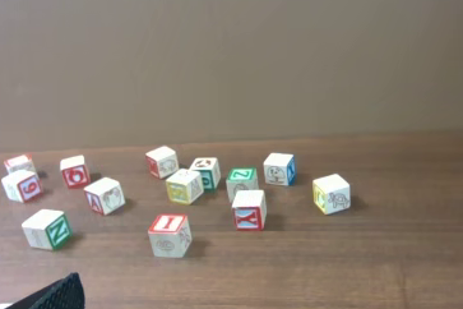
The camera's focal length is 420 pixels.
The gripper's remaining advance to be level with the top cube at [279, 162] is 37.7 centimeters.
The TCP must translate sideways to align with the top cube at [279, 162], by 0.6 centimeters left.
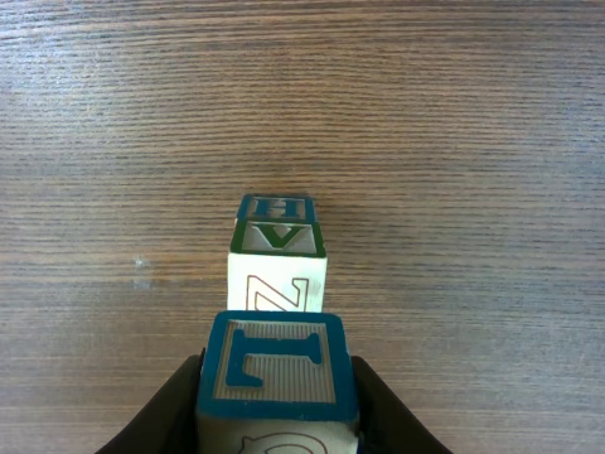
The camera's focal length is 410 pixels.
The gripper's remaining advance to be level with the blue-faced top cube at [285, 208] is 7.3 centimeters.
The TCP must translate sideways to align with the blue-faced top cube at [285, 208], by 0.3 centimeters right.
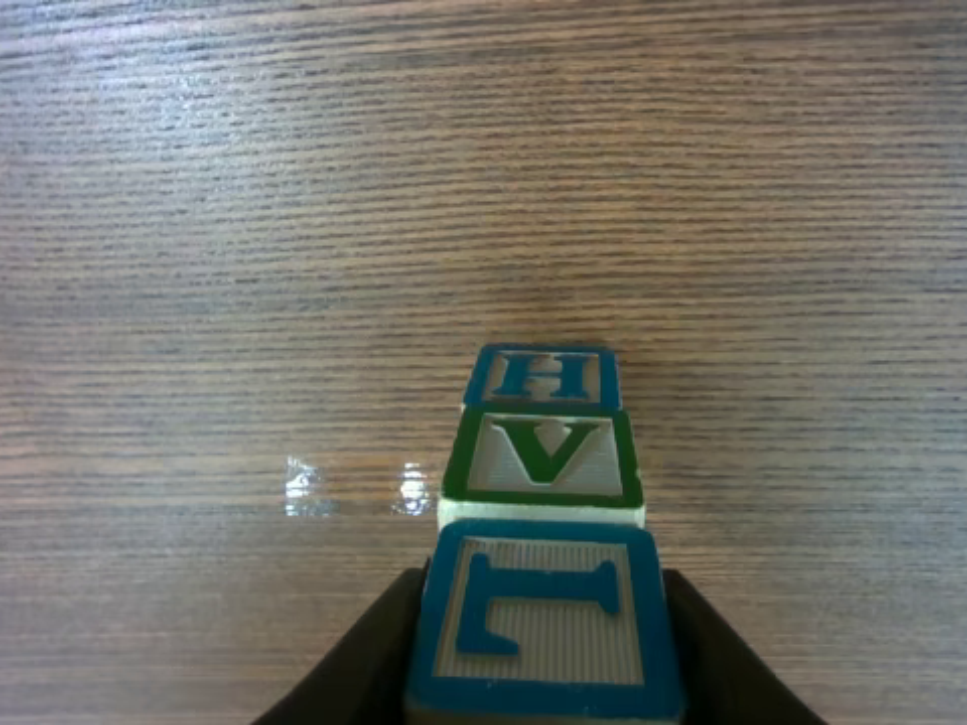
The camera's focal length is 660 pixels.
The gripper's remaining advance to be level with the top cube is 4.4 centimeters.
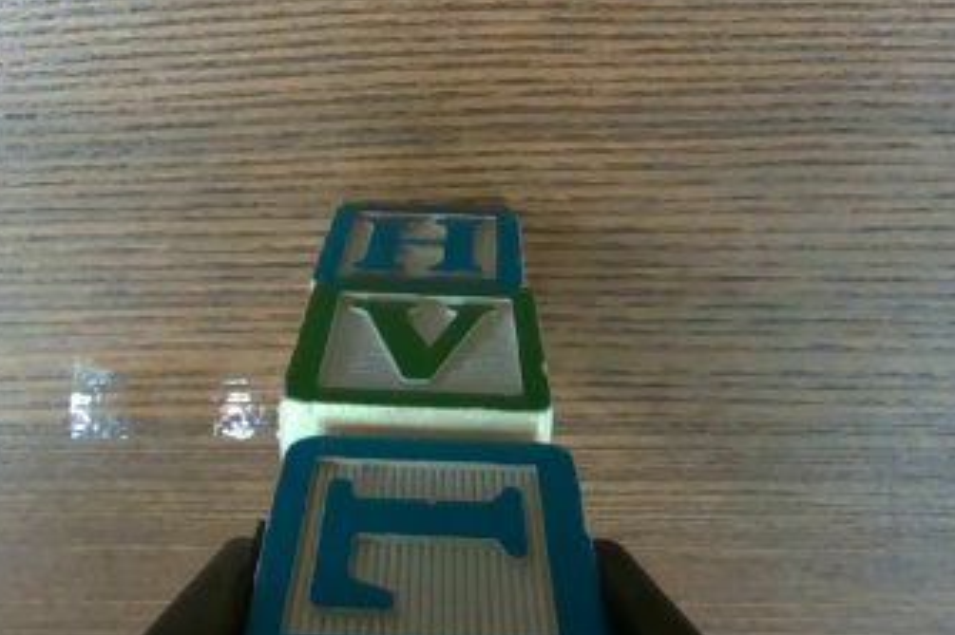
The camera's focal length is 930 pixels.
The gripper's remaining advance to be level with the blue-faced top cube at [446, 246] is 5.0 centimeters.
